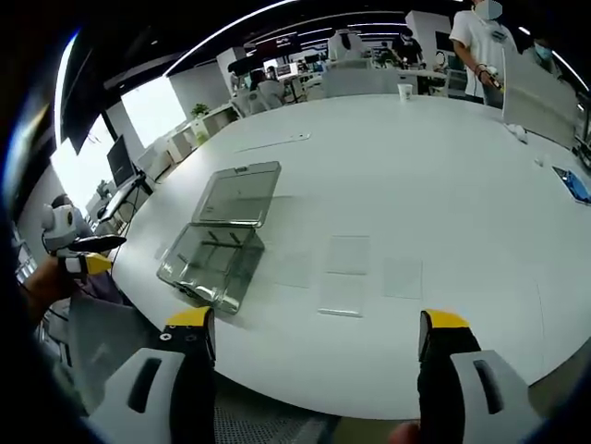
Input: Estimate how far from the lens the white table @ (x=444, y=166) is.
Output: Roughly 31.5 cm.
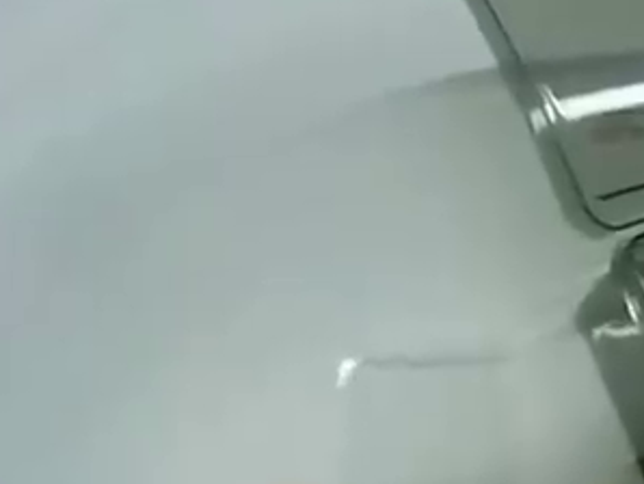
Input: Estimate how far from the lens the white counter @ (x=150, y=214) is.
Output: Roughly 18.8 cm.
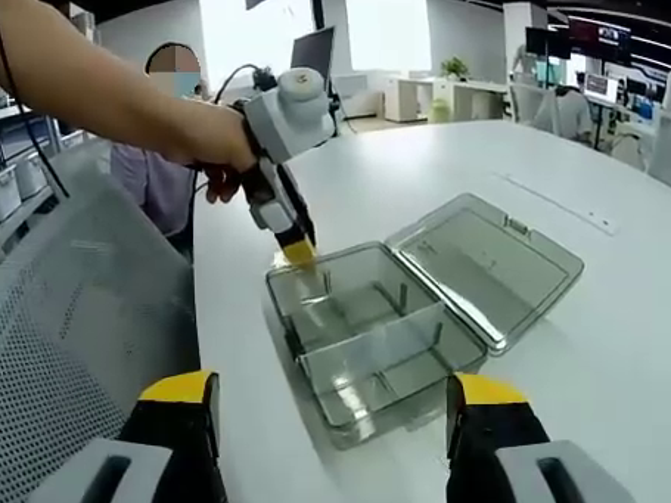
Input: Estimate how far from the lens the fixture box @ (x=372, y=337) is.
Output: Roughly 20.5 cm.
